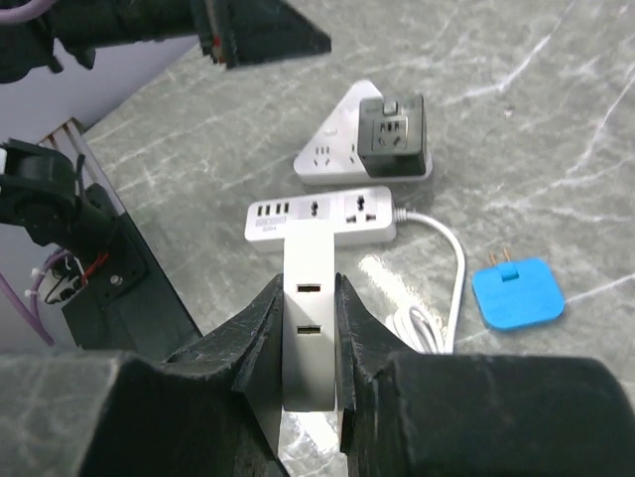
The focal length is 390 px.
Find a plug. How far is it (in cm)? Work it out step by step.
Location: (519, 295)
Edges: (478, 303), (551, 275)
Size in pixels = √((551 − 478)² + (303 − 275)²) = 78 px
Physical size ≈ 6.5 cm
Distance from the camera = focal length × physical size ÷ size in pixels = 390 × 6.5 ÷ 78 = 32.5 cm
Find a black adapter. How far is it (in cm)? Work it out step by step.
Location: (391, 138)
Edges: (389, 98), (393, 175)
Size in pixels = √((393 − 389)² + (175 − 98)²) = 77 px
Physical size ≈ 7.4 cm
Distance from the camera = focal length × physical size ÷ size in pixels = 390 × 7.4 ÷ 77 = 37.5 cm
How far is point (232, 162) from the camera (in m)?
0.518
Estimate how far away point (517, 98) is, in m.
0.439
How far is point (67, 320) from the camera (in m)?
0.466
